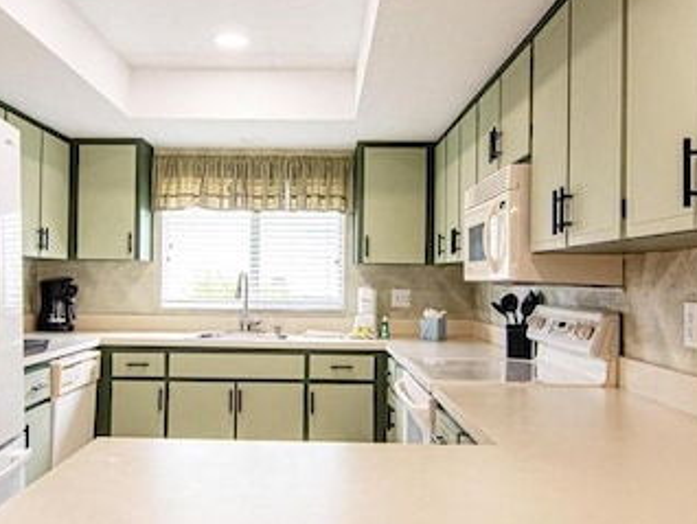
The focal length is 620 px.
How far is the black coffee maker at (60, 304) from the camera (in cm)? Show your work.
Opposite edges: (57, 276), (57, 331)
Actual size ≈ 35.5 cm
Size in pixels = 331 − 276 = 55 px
Depth = focal length × actual size / size in pixels = 620 × 35.5 / 55 = 400.2 cm
